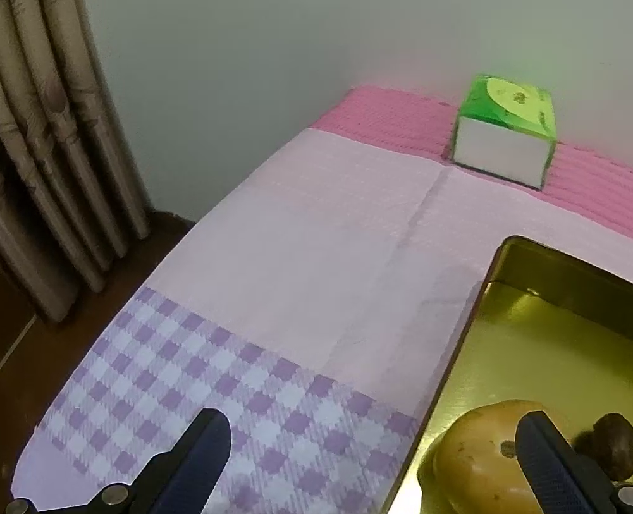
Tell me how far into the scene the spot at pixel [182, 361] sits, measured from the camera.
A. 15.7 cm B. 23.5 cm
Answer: B
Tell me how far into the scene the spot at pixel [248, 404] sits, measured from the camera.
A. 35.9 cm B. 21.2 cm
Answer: B
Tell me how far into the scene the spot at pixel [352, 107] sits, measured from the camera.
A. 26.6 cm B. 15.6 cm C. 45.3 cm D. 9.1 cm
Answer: C
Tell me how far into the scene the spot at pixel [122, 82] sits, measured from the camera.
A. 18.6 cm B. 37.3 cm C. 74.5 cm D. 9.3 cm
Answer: C
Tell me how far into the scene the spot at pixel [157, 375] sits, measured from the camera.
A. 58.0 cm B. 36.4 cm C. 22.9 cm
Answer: C
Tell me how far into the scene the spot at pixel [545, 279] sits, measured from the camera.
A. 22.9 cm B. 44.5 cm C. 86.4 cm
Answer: A
